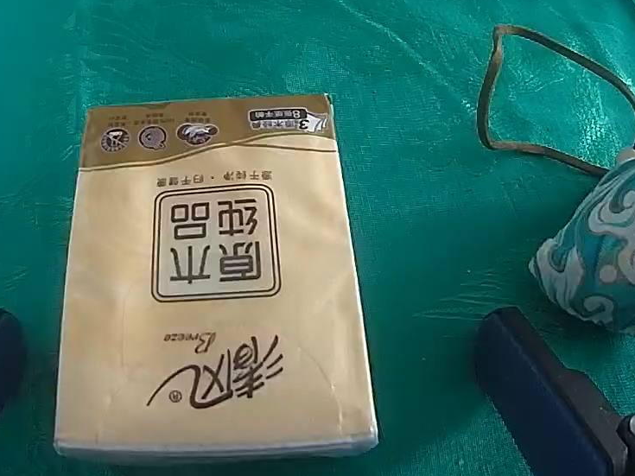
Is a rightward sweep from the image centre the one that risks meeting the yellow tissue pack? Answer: no
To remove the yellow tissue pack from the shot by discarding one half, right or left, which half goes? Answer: left
